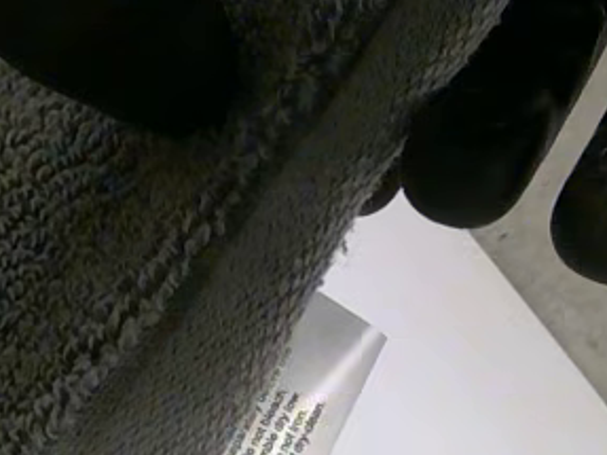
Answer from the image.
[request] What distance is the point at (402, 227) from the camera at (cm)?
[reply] 47.3 centimeters
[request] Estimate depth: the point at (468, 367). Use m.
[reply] 0.411 meters
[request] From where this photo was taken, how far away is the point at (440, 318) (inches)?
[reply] 16.8 inches
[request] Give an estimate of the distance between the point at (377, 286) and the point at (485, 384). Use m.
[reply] 0.079 meters
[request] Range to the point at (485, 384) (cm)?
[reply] 41.3 centimeters
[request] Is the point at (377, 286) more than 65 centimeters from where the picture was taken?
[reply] no
